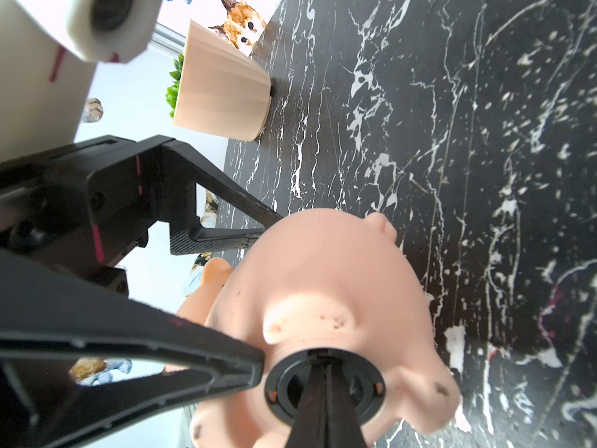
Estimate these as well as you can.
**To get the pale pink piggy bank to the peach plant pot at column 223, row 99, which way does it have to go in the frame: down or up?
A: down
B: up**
B: up

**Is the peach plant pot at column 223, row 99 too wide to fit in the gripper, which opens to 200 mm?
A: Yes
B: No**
B: No

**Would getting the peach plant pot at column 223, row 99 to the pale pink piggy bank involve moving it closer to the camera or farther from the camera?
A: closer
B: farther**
A: closer

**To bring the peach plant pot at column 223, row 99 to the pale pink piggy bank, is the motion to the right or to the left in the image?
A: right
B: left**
A: right

